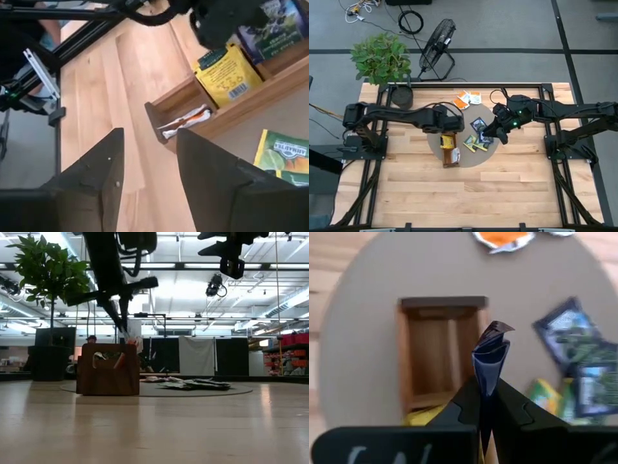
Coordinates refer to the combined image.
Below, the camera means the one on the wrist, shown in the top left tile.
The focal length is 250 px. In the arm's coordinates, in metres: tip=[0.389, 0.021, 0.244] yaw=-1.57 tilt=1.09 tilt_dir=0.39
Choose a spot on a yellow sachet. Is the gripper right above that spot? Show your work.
Yellow sachet: at (227, 72)
Going straight down, the gripper lands at: (271, 214)
Gap right in the image ≈ 0.005 m, after correcting for the viewing angle (in raw pixels, the point is left of the landing spot)
Gap up in the image ≈ 0.169 m
Image right, in the arm's axes = (cos(yaw), sin(yaw)) = (cos(-1.57), sin(-1.57)) = (0.001, -1.000)
Image up, in the arm's axes = (-sin(yaw), cos(yaw)) = (1.000, 0.001)
Move = gap right · image right + gap up · image up = 0.005 · (0.001, -1.000) + 0.169 · (1.000, 0.001) = (0.169, -0.005) m
New position = tip + move = (0.389, 0.021) + (0.169, -0.005) = (0.558, 0.016) m
Distance to move = √(0.169² + (-0.005)²) = 0.169 m
Lined up (within 0.02 m)? 0.169 ≥ 0.02, so no
